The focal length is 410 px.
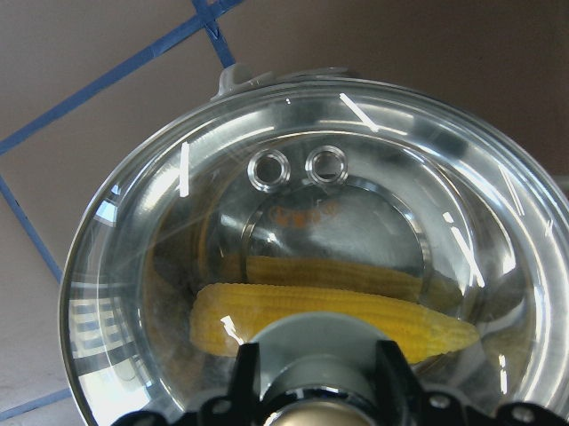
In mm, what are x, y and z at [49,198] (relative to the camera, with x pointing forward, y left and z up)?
(366, 215, 11)

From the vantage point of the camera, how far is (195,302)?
261mm

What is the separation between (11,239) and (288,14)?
12.75 inches

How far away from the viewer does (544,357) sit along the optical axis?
19.4 centimetres

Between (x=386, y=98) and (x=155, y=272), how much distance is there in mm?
153

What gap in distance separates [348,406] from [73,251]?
145 mm

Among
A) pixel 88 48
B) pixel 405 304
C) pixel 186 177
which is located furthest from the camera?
pixel 88 48

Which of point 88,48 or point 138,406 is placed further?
point 88,48

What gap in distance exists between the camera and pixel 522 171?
0.166m

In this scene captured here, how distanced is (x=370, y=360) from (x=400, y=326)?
98 mm

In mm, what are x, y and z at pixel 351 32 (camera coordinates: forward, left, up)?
(287, -43, 125)

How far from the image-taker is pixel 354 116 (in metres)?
0.187

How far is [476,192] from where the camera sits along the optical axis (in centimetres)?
19.1

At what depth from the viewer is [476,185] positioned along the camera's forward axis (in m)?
0.186

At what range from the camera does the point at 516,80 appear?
0.276 meters

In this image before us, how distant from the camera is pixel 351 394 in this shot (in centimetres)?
13.3

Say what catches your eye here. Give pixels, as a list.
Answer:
- glass [329, 311]

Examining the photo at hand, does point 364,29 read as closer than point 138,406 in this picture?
No
